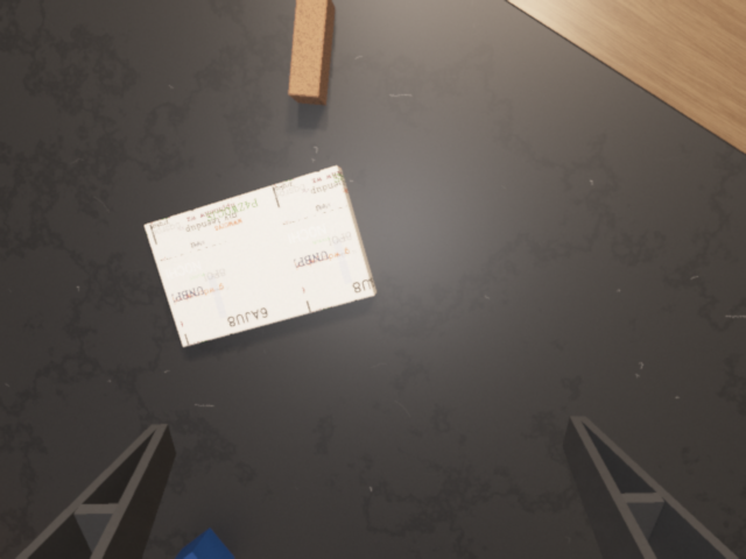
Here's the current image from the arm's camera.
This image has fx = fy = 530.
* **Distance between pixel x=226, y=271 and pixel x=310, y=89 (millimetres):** 128
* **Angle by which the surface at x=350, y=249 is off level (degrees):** 0
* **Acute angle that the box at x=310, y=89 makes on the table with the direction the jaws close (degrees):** 83
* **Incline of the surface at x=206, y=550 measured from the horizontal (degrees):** 90
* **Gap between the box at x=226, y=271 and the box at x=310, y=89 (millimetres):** 41
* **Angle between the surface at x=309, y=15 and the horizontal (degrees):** 0
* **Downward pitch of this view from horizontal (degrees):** 81
